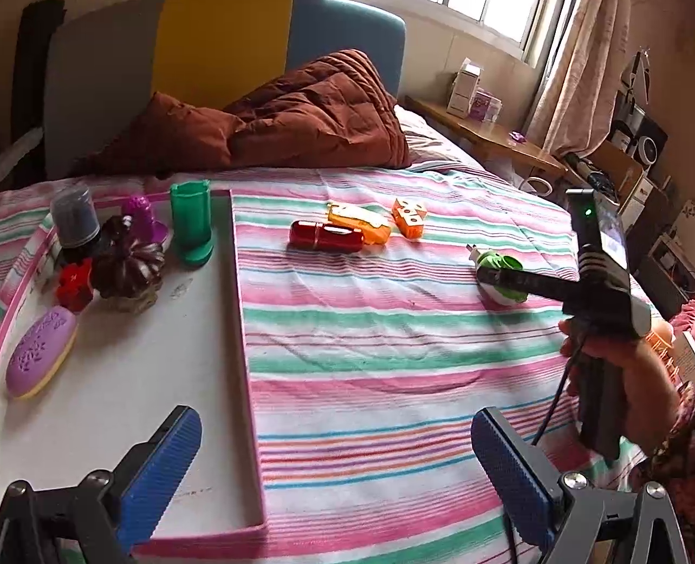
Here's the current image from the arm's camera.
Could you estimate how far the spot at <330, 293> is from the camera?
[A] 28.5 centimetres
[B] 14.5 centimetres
A
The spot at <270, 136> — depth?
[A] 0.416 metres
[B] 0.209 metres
A
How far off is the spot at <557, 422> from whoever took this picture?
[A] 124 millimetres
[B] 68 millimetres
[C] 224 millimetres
C
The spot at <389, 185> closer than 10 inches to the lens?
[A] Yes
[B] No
B
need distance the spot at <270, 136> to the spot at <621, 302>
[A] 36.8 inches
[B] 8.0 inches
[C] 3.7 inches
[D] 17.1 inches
D
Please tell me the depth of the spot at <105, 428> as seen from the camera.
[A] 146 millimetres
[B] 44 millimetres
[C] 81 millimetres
A
